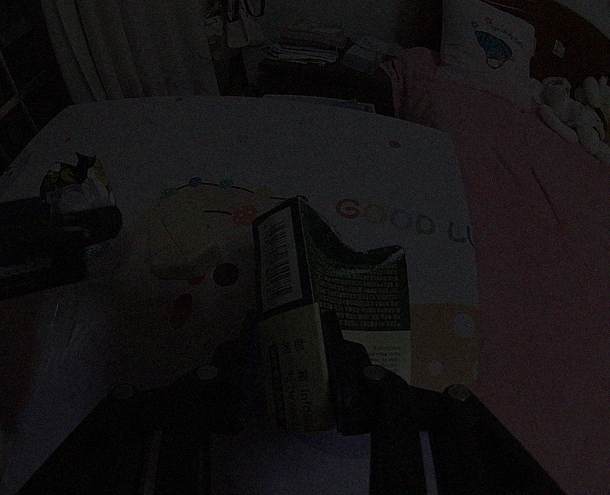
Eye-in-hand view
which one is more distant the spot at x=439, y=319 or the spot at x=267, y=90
the spot at x=267, y=90
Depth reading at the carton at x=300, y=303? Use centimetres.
about 9.8 centimetres
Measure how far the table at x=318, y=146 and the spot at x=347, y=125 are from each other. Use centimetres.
about 5.2 centimetres
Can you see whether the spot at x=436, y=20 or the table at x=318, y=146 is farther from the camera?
the spot at x=436, y=20
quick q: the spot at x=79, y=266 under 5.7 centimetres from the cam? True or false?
false
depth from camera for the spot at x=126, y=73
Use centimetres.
about 48.2 centimetres
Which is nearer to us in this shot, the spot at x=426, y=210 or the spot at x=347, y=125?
the spot at x=426, y=210
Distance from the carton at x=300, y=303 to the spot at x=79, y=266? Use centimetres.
about 8.3 centimetres
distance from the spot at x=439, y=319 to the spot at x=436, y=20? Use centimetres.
about 110.1 centimetres
